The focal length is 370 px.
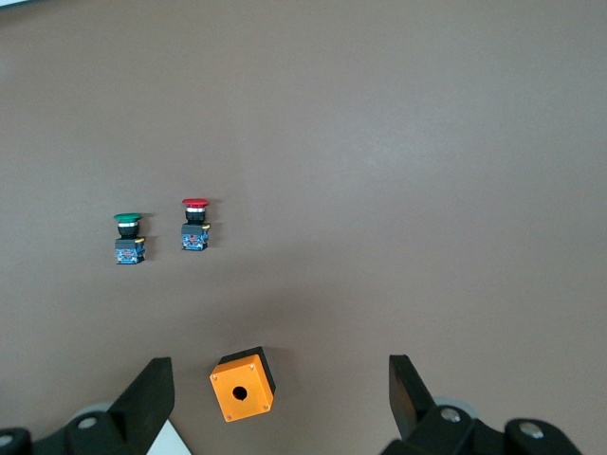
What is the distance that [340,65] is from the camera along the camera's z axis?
1.799ft

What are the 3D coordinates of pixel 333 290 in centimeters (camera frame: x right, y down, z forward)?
(4.4, 9.8, 58.4)

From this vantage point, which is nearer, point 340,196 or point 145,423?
point 145,423

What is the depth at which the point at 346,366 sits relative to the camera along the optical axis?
59.5 centimetres

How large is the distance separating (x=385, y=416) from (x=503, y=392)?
19.2 cm

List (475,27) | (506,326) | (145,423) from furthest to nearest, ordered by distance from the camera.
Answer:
(506,326)
(475,27)
(145,423)

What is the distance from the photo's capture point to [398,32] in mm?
538

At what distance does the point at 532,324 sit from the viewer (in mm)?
570

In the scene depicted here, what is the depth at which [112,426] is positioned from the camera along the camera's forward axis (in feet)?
0.337

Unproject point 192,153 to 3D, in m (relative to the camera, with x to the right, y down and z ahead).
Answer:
(-0.178, -0.119, 0.575)

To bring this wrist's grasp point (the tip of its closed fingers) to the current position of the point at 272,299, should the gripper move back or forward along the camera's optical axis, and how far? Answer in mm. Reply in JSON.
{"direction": "forward", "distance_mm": 427}

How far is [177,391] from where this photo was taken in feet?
2.018

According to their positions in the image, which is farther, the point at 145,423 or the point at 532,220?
the point at 532,220

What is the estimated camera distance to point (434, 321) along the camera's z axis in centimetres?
57.9

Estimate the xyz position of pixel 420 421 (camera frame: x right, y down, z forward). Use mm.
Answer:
(34, 56, 107)

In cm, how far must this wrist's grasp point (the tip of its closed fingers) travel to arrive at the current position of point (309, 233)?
41.7

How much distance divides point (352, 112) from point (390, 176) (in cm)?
11.3

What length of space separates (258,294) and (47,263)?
357 millimetres

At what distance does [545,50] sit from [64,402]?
0.953 metres

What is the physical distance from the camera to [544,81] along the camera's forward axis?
0.533 metres

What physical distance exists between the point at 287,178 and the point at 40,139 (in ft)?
1.332

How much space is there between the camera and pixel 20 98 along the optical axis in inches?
22.88

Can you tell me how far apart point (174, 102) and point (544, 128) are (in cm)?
56.3

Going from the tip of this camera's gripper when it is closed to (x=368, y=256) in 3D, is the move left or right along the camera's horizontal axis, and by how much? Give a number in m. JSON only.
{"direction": "right", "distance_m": 0.109}

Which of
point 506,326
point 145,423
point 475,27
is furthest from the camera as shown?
point 506,326

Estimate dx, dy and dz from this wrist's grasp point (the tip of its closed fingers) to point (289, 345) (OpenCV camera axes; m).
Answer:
(-0.015, 0.130, 0.433)

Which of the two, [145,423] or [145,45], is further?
[145,45]
